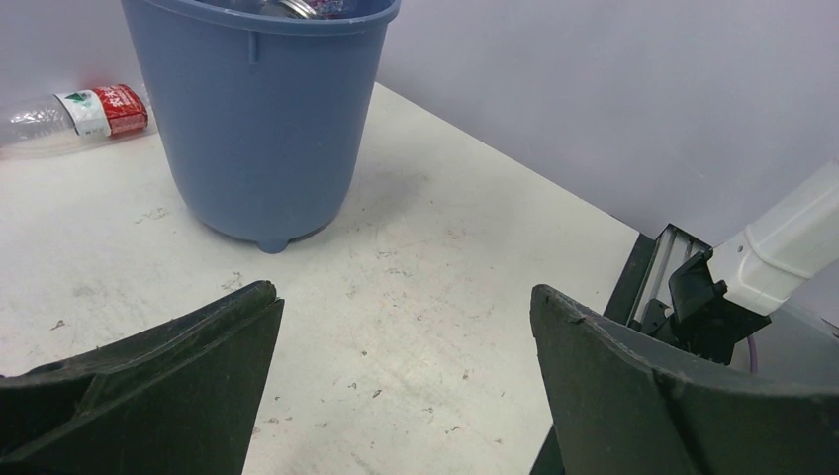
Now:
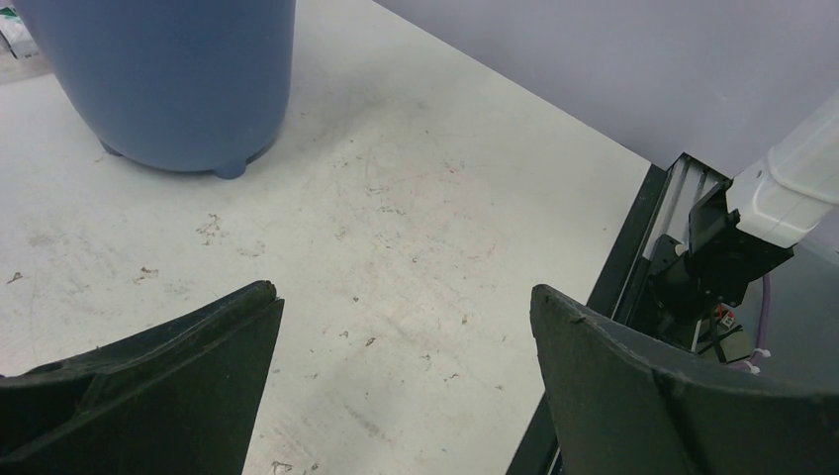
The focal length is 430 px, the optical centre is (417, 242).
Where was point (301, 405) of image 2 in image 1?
[310, 452]
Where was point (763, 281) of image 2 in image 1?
[751, 345]
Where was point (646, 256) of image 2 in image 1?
[637, 319]
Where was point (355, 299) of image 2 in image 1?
[364, 353]
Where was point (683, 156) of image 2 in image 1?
[669, 227]
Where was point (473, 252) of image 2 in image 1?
[473, 312]
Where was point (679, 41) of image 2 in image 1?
[656, 126]
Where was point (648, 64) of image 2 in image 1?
[631, 145]
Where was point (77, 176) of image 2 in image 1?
[119, 235]
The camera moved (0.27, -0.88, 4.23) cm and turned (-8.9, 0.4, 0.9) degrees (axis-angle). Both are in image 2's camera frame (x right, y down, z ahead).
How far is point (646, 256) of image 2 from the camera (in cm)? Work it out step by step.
Same point in image 1: (637, 319)
Lens distortion: small
Without the rotation = (637, 319) rotated by (8.9, -0.4, -0.9) degrees = (631, 248)
Parallax in x = 631 − 646 = -15 px
Pixels from centre = 631 − 417 = 214 px
Depth = (focal length × move right − pixels from centre × move ahead) ÷ parallax = (430 × 0.27 − 214 × 4.23) ÷ (-15) = (116.1 − 905.22) ÷ (-15) = -789.12 ÷ (-15) = 52.6 cm
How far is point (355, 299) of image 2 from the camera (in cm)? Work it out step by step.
Same point in image 1: (364, 353)
Lens distortion: small
Without the rotation = (364, 353) rotated by (8.9, -0.4, -0.9) degrees = (364, 285)
Parallax in y = 285 − 299 = -14 px
Pixels from centre = 285 − 242 = 43 px
Depth = (focal length × move down − pixels from centre × move ahead) ÷ parallax = (430 × (-0.88) − 43 × 4.23) ÷ (-14) = (-378.4 − 181.89) ÷ (-14) = -560.29 ÷ (-14) = 40.0 cm
